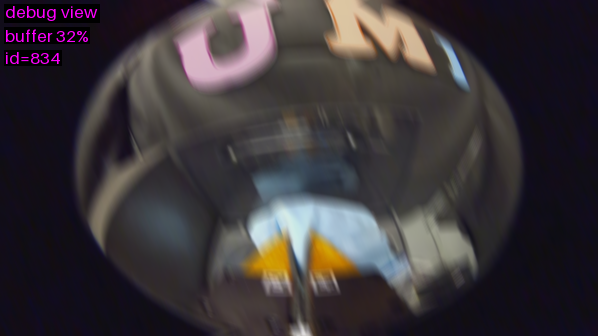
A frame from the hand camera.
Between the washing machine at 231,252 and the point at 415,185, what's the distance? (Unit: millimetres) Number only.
709

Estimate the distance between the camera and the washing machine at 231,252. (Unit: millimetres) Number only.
233

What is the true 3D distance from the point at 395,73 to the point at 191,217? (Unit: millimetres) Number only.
592

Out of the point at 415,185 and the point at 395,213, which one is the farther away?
point at 415,185

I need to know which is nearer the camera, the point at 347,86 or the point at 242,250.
point at 242,250

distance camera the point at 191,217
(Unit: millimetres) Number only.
216

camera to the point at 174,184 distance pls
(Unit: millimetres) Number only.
193

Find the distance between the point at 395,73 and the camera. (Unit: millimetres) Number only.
251

